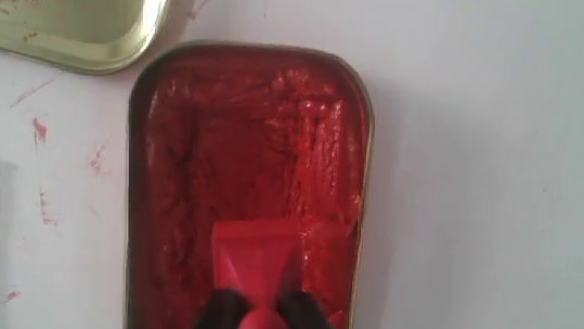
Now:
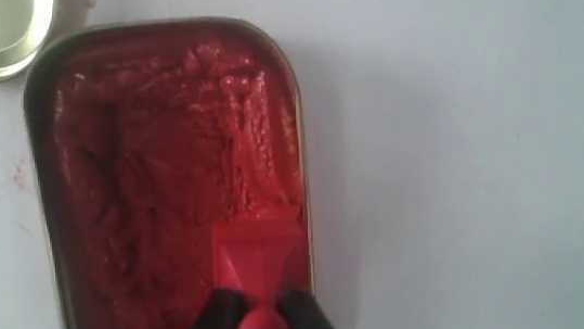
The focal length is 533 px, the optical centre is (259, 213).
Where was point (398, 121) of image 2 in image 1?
[450, 165]
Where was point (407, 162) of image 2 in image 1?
[453, 203]
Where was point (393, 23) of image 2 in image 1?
[461, 78]
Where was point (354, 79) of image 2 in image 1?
[418, 122]
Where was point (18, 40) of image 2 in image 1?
[120, 38]
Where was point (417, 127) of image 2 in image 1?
[466, 173]
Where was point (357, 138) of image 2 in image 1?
[411, 175]
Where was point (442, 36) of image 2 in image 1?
[502, 96]
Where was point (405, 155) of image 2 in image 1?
[452, 197]
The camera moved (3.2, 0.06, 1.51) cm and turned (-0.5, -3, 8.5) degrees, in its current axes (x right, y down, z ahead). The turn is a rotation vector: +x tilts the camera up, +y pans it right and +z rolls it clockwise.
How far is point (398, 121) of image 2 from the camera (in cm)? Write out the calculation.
Same point in image 1: (450, 165)
Lens distortion: small
Without the rotation = (450, 165) rotated by (0.5, 3, -8.5) degrees = (472, 129)
Disparity in x = 472 - 398 = 74 px
Pixels from centre = 472 - 259 = 213 px
Depth = (focal length * move right - pixels from centre * move ahead) / disparity = (533 * 3.2 - 213 * 1.51) / 74 = (1705.6 - 321.63) / 74 = 1383.97 / 74 = 18.7 cm
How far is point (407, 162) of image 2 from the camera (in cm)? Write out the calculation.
Same point in image 1: (453, 203)
Lens distortion: small
Without the rotation = (453, 203) rotated by (0.5, 3, -8.5) degrees = (481, 167)
Disparity in x = 481 - 407 = 74 px
Pixels from centre = 481 - 259 = 222 px
Depth = (focal length * move right - pixels from centre * move ahead) / disparity = (533 * 3.2 - 222 * 1.51) / 74 = (1705.6 - 335.22) / 74 = 1370.38 / 74 = 18.5 cm
